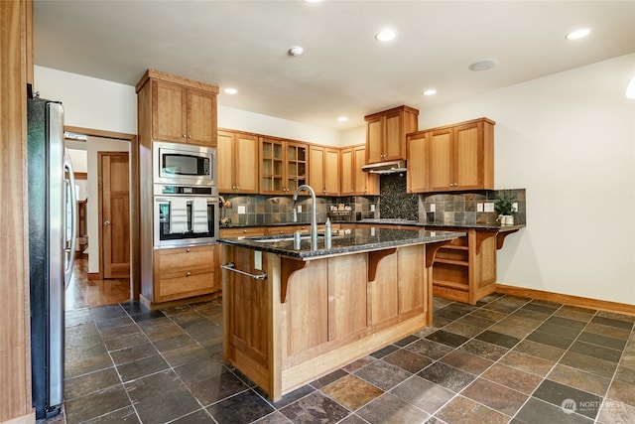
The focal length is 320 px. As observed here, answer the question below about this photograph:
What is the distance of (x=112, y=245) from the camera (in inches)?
213

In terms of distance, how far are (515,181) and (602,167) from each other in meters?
0.87

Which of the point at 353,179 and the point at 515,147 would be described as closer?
the point at 515,147

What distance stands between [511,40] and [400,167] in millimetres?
2319

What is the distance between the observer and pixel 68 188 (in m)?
2.13

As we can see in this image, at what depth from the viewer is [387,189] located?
19.0 ft

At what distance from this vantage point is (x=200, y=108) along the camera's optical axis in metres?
4.00

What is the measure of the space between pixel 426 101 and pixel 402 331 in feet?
11.4

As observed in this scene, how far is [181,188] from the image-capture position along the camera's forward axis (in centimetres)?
382

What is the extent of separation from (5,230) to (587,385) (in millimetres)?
3469

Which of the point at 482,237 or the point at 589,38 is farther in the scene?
the point at 482,237

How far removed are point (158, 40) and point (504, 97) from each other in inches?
163

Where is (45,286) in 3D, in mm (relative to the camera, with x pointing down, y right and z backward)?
(416, -1523, -1808)

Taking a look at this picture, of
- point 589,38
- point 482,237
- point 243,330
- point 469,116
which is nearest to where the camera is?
point 243,330

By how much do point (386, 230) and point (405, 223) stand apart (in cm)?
177

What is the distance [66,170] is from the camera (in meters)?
2.12

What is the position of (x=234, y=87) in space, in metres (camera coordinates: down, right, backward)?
(-1.62, -1.08, -4.21)

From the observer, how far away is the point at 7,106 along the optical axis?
5.30 ft

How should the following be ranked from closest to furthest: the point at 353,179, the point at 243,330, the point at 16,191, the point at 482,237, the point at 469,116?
the point at 16,191 → the point at 243,330 → the point at 482,237 → the point at 469,116 → the point at 353,179

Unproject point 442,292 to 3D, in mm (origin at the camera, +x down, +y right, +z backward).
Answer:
(1041, 1613, -4188)

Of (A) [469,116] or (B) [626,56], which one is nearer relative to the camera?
(B) [626,56]

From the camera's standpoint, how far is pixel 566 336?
2.86 metres

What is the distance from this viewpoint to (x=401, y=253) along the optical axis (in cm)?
277
